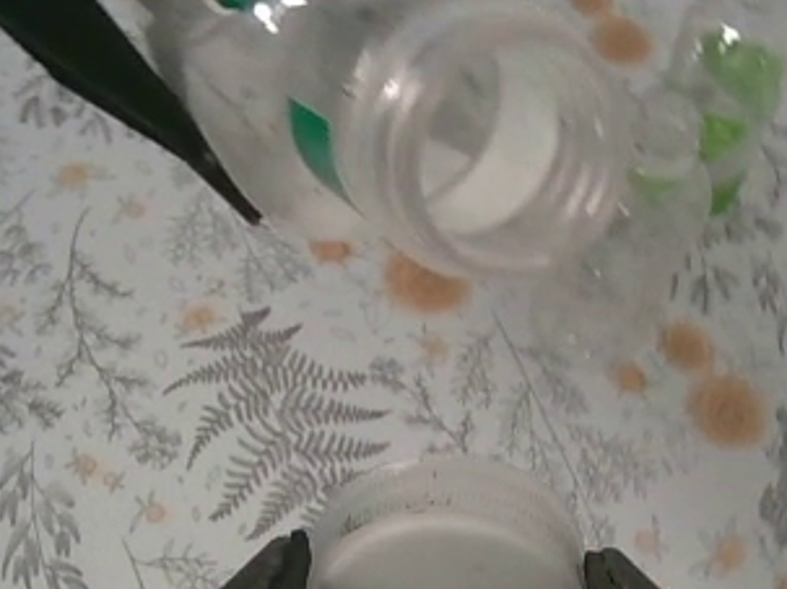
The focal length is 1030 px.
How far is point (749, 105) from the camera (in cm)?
48.6
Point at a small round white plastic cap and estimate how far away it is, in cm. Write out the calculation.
Pixel: (448, 559)
Opposite edges: (310, 586), (583, 586)
Apparent size = 583 - 310 = 273 px
Real size ≈ 3.6 cm
Depth = focal length × real size / apparent size = 1030 × 3.6 / 273 = 13.6 cm
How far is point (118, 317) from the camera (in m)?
0.52
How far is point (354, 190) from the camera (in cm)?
16.4
